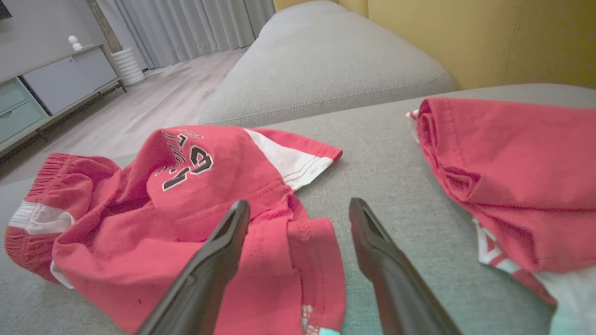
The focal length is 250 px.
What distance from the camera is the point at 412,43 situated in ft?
2.363

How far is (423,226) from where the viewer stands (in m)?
0.154

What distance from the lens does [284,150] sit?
0.229m

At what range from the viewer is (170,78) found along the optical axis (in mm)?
2695

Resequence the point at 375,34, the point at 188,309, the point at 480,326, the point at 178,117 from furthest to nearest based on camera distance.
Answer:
the point at 178,117, the point at 375,34, the point at 480,326, the point at 188,309

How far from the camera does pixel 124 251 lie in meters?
0.150

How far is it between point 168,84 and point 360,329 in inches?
112.40

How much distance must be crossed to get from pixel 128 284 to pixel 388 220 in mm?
159

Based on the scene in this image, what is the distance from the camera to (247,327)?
0.114m

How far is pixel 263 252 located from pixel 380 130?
0.196m

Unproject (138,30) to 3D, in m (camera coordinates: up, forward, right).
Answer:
(1.770, 3.227, -2.055)

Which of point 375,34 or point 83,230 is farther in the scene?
point 375,34

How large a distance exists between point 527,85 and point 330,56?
0.388 meters

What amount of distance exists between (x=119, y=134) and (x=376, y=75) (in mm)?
1736

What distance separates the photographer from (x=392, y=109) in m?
0.312

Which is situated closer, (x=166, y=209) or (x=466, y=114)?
(x=166, y=209)

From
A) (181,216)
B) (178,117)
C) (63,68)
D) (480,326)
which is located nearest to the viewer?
(480,326)

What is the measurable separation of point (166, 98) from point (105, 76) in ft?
3.003

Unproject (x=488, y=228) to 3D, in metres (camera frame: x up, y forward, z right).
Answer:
(-0.031, 0.123, 0.098)

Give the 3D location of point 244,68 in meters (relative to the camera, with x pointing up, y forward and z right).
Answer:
(0.276, 0.704, -0.150)

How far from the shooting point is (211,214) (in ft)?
0.486

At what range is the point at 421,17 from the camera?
2.133 ft

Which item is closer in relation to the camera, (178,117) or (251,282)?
(251,282)
